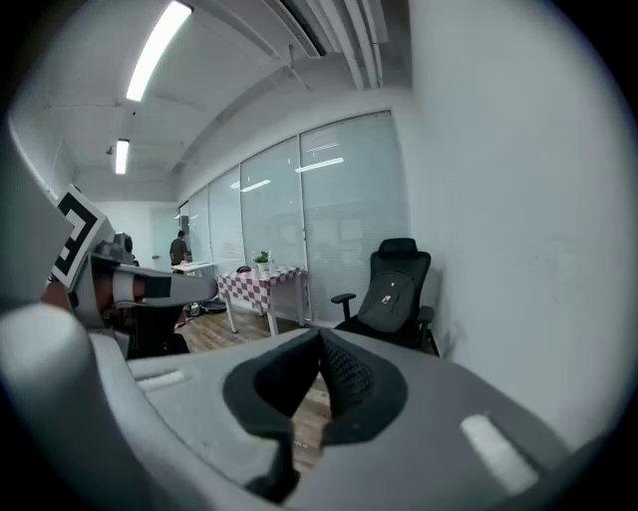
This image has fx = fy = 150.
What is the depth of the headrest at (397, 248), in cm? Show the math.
True size ≈ 32.2 cm
Edges: (379, 248), (416, 248)
Size in pixels = 416 - 379 = 37 px
Depth = focal length × true size / size in pixels = 150 × 32.2 / 37 = 130.5 cm
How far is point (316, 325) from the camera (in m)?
1.833
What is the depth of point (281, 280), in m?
1.465
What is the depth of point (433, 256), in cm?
121.9
